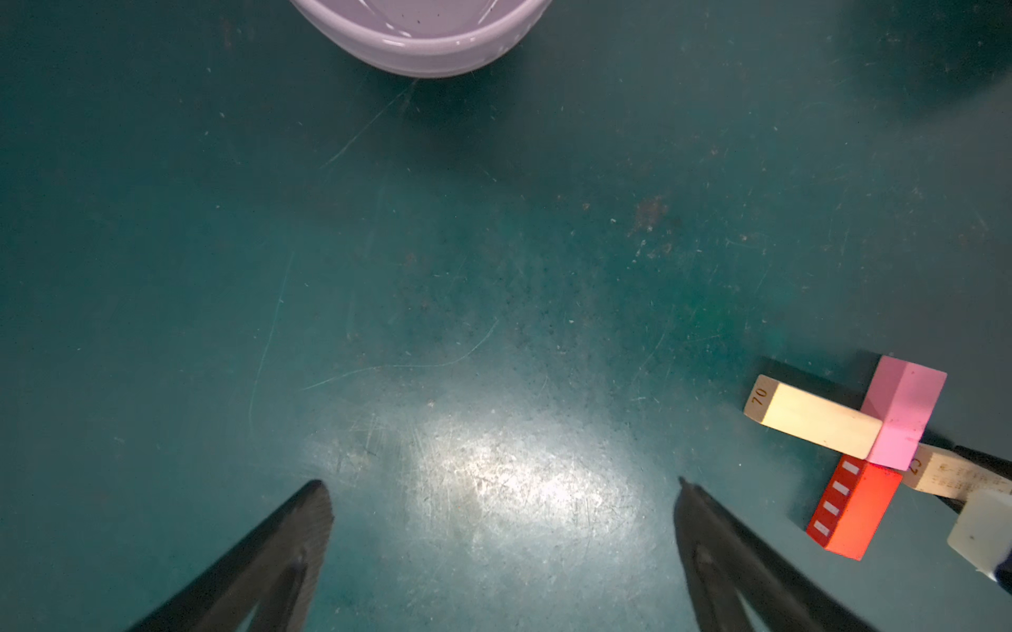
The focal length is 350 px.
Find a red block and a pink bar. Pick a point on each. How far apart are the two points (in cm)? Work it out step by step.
Red block: pixel (862, 485), depth ≈ 20.7 cm
Pink bar: pixel (904, 389), depth ≈ 20.0 cm
Gap in the image plane ≈ 5.7 cm
Depth gap = 20.7 - 20.0 = 0.7 cm
Straight-line distance = √(gap in the image plane² + depth gap²) = √(5.7² + 0.7²) = 5.7 cm
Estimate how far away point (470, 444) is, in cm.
19.6
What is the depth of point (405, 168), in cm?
17.2
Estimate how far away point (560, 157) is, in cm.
17.8
